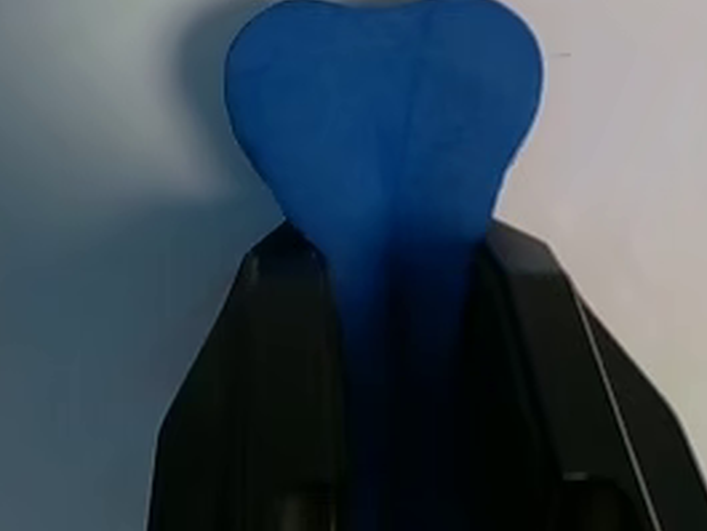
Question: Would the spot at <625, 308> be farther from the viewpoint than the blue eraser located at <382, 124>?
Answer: Yes

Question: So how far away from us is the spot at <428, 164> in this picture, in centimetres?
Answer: 12.0 cm from the camera.

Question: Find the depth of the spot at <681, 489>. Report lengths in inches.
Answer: Maybe 3.4 in.

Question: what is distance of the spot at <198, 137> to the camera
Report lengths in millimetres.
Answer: Depth: 153 mm.

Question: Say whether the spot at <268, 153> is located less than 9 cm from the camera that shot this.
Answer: No

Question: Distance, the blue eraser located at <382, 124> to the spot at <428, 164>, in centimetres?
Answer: Estimated: 0.7 cm.

